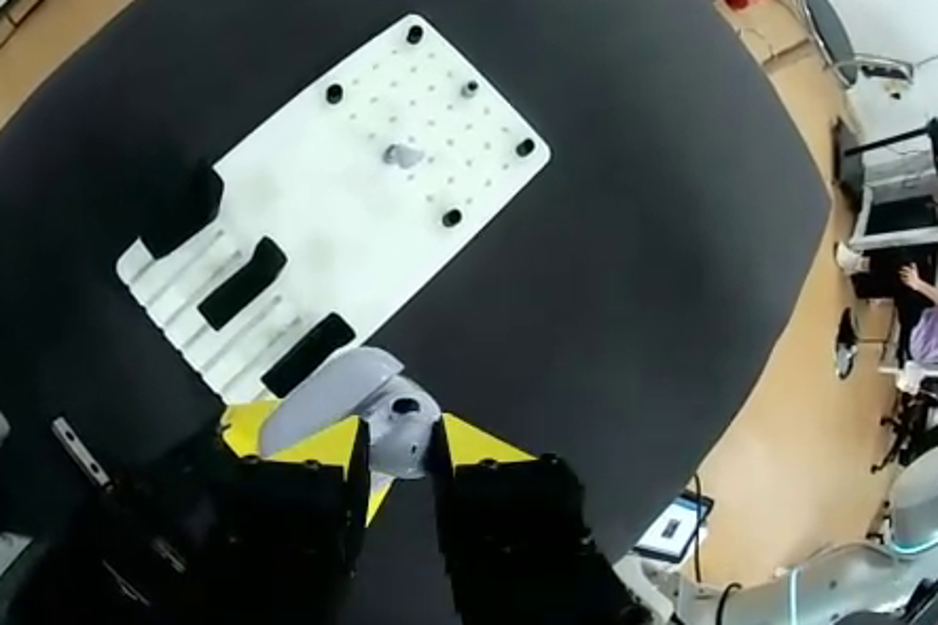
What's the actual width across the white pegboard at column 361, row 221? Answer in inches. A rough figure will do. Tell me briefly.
To fit around the white pegboard at column 361, row 221, the fingers should spread 6 inches.
